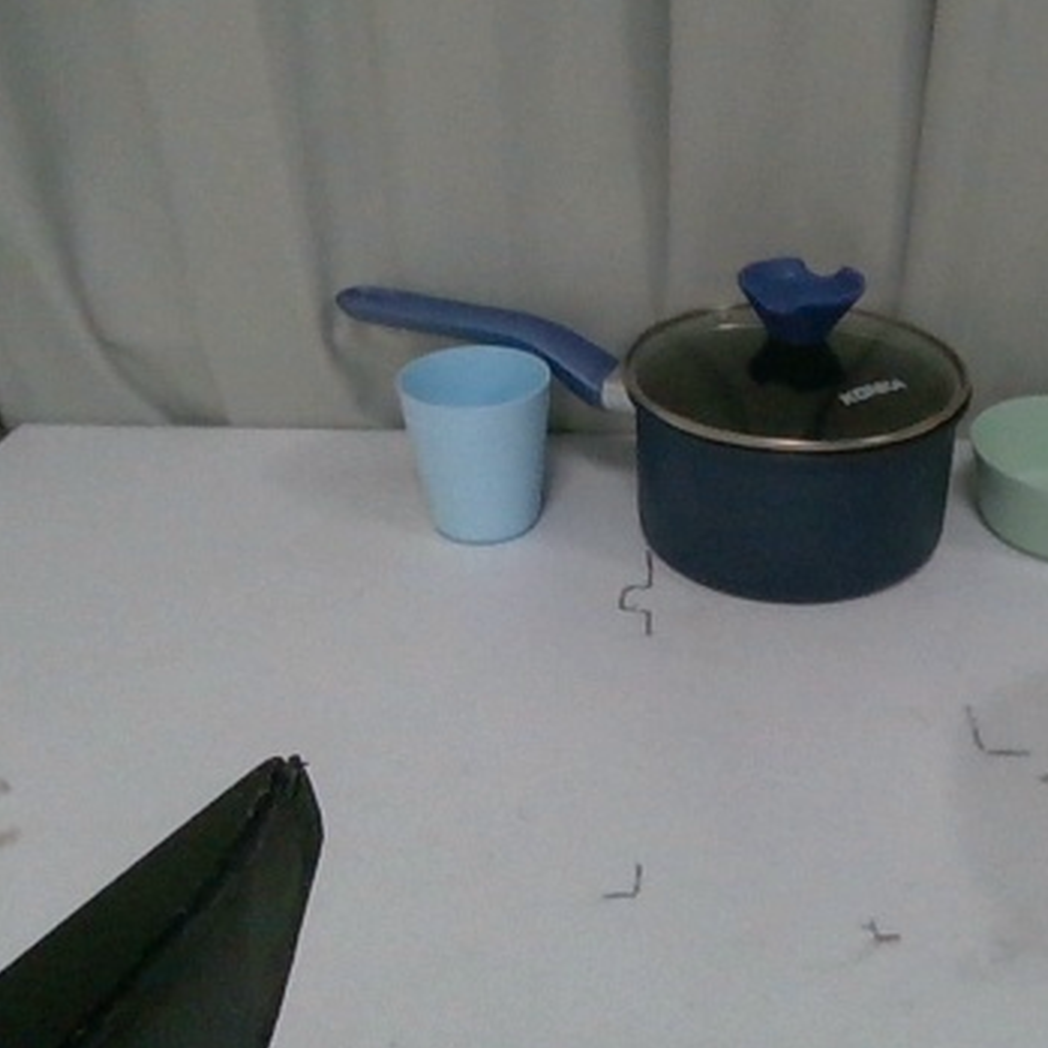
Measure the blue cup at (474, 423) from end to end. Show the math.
Physical size: about 10.3 cm
Edge pixels: (474, 346), (474, 542)
Size in pixels = 542 - 346 = 196 px
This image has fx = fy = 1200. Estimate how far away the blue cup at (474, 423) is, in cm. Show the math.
Distance from the camera = focal length * physical size / size in pixels = 1200 * 10.3 / 196 = 63.1 cm
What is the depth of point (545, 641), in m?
0.55
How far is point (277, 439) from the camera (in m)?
0.73
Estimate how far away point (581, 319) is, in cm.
65.9
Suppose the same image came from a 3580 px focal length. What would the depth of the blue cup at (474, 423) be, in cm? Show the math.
Distance from the camera = focal length * physical size / size in pixels = 3580 * 10.3 / 196 = 188.1 cm
